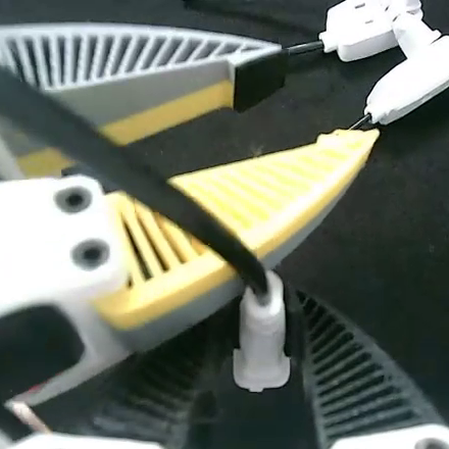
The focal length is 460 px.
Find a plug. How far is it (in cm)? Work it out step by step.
Pixel: (260, 352)
Edges: (239, 331), (285, 331)
Size in the image = 285 - 239 = 46 px
Real size ~ 1.1 cm
Distance from the camera = focal length * real size / size in the image = 460 * 1.1 / 46 = 11.0 cm
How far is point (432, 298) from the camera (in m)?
0.231
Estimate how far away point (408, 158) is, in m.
0.253
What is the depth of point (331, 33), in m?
0.263
